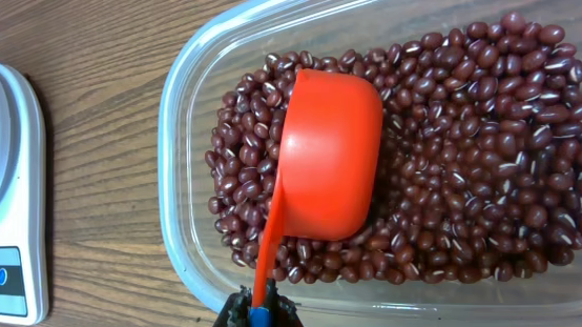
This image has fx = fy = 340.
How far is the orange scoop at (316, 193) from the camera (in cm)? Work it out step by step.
Actual size ≈ 3.1 cm
Opposite edges: (275, 185), (369, 204)
Apparent size = sqrt((369 - 275)^2 + (204 - 185)^2) = 96 px
Depth = focal length * actual size / apparent size = 340 * 3.1 / 96 = 11.0 cm
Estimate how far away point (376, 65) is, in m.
0.132
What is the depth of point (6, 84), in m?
0.272
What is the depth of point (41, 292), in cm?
26.3
